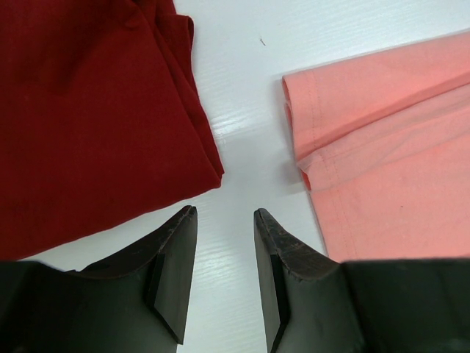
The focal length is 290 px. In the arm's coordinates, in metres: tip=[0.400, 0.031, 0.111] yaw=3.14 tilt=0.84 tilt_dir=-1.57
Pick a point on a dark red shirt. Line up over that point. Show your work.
Dark red shirt: pixel (88, 110)
Going straight down, the gripper lands at: (231, 193)
Offset right in the image ≈ -0.104 m
Offset up in the image ≈ 0.066 m
Image right, in the arm's axes = (cos(yaw), sin(yaw)) = (cos(3.14), sin(3.14)) = (-1.000, 0.002)
Image up, in the arm's axes = (-sin(yaw), cos(yaw)) = (-0.002, -1.000)
Move = offset right × image right + offset up × image up = -0.104 × (-1.000, 0.002) + 0.066 × (-0.002, -1.000) = (0.104, -0.066) m
Target = tip + move = (0.400, 0.031) + (0.104, -0.066) = (0.504, -0.035) m
Distance to move = √(0.104² + (-0.066)²) = 0.123 m
Already lined up (within 0.02 m)? 0.123 ≥ 0.02, so no
